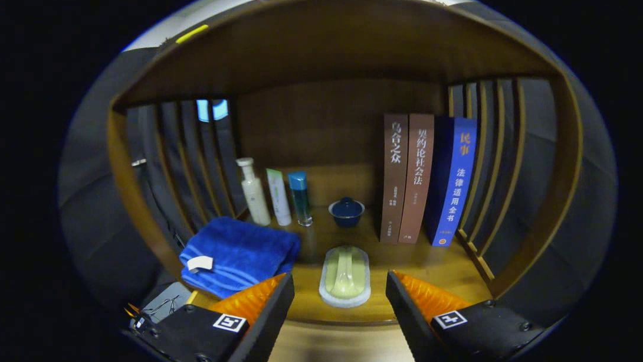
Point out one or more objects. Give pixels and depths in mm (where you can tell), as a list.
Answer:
- wooden countertop (424, 267): 264 mm
- folded blue towel (238, 255): 262 mm
- dark blue lidded bowl (346, 211): 395 mm
- green scrub brush (345, 274): 224 mm
- lighter wooden panel (341, 355)

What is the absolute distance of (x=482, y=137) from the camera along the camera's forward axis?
236 mm

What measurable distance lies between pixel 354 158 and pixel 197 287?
459 millimetres

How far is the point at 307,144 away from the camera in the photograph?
1.543ft

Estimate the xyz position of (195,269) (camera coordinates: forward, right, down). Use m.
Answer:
(0.231, -0.210, 0.154)

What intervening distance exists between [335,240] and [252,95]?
455 millimetres

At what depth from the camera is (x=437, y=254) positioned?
0.286 metres

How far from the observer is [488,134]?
22.5 centimetres

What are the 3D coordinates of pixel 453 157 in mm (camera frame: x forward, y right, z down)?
(241, 197, -45)

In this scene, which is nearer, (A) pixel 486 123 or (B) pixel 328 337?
(B) pixel 328 337

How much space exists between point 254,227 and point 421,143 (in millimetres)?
326

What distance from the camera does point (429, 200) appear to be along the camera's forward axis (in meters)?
0.345

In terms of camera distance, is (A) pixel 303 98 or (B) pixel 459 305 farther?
(A) pixel 303 98

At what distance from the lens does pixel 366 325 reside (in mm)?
180

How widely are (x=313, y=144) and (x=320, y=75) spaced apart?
19.3 centimetres

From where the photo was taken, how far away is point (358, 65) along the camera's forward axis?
277 millimetres

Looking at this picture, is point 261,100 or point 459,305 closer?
point 459,305

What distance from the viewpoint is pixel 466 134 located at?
8.70 inches
